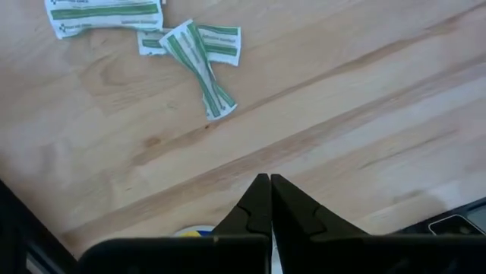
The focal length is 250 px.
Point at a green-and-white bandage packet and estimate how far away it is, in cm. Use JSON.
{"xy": [183, 43], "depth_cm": 20.7}
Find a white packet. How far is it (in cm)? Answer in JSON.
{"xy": [222, 37], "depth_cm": 21.3}
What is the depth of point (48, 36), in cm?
20.6
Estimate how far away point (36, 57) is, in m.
0.211
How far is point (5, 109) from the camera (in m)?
0.224
